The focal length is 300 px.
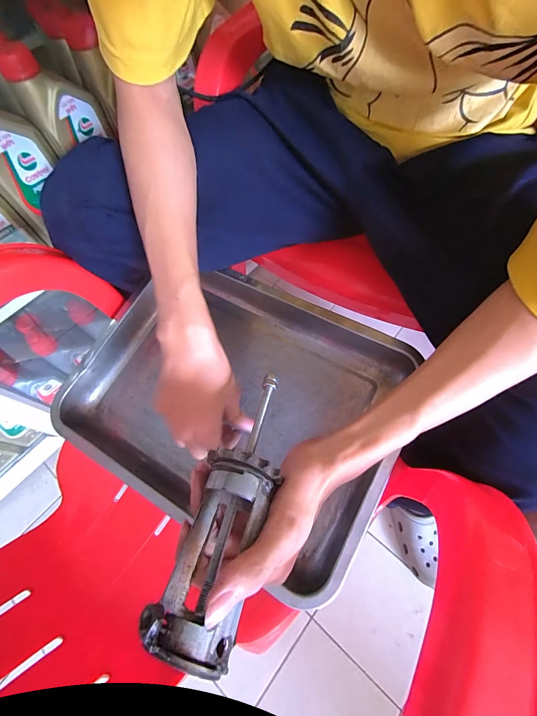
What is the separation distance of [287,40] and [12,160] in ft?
1.274

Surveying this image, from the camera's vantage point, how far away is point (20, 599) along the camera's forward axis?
0.971 ft

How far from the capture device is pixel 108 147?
0.319 meters

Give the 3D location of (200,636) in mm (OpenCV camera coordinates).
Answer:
(-33, 138, 149)

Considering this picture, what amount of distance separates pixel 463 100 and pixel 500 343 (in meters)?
0.298

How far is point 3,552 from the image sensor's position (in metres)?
0.307

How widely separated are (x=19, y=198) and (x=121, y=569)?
0.515 m

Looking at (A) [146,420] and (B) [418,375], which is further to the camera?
(A) [146,420]

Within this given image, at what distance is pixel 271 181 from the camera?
1.304 feet

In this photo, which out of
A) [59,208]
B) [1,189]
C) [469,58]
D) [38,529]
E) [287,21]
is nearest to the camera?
[469,58]

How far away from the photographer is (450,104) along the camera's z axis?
0.337m

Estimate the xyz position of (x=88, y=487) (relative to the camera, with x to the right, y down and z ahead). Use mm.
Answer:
(-231, 167, 390)

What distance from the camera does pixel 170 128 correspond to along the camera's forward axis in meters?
0.287

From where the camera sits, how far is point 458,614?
0.164 meters

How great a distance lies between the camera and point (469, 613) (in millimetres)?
161

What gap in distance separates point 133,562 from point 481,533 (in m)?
0.361

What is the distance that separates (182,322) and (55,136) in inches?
15.34

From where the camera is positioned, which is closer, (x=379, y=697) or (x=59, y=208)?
(x=59, y=208)

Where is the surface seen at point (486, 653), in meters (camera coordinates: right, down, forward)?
(0.106, 0.144, 0.148)

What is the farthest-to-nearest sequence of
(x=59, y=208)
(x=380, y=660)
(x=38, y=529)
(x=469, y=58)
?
(x=380, y=660)
(x=38, y=529)
(x=59, y=208)
(x=469, y=58)

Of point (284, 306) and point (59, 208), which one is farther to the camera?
point (284, 306)

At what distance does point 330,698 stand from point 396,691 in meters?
0.150

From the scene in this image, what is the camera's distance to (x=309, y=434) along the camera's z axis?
370mm
